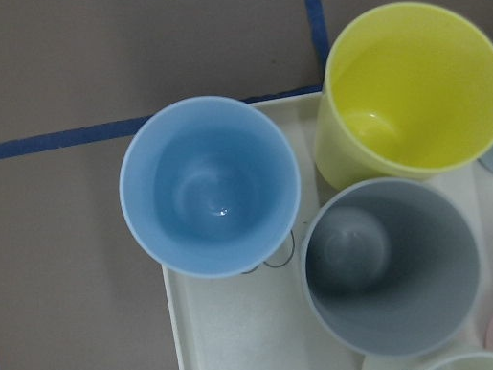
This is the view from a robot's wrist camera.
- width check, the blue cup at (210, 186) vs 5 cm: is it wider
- Yes.
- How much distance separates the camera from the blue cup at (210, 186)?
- Its depth is about 26.3 cm.
